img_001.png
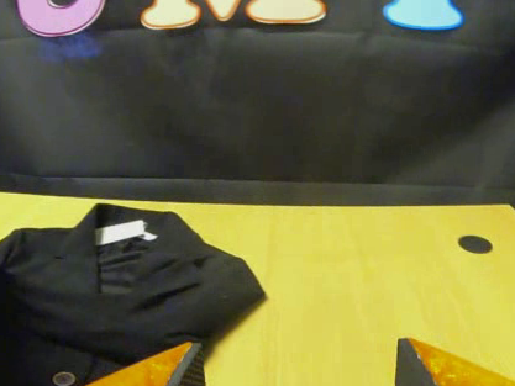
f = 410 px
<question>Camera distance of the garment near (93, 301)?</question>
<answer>415 mm</answer>
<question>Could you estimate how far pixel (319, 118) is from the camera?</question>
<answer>813 mm</answer>
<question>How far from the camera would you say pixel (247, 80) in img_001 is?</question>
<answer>789 mm</answer>
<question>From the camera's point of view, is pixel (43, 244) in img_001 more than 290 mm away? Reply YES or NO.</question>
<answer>YES</answer>
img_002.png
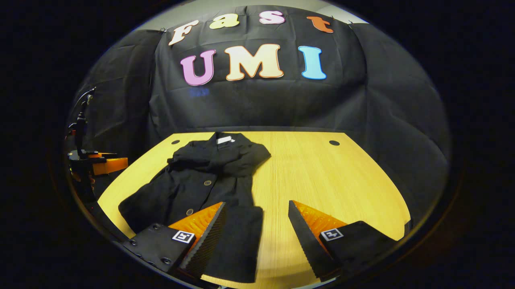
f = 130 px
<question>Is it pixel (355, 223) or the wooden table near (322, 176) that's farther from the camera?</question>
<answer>the wooden table near (322, 176)</answer>
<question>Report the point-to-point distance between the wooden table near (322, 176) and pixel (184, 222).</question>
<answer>375 mm</answer>
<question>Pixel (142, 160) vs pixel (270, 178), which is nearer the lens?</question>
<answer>pixel (270, 178)</answer>
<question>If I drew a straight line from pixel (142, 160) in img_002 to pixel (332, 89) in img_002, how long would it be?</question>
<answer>1216 mm</answer>
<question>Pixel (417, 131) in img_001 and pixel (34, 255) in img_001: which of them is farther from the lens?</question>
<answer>pixel (417, 131) in img_001</answer>
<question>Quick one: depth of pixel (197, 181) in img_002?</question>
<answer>364 mm</answer>
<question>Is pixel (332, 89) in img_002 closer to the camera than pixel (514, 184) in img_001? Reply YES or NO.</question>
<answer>YES</answer>
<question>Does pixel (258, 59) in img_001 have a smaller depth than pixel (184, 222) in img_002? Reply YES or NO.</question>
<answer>NO</answer>
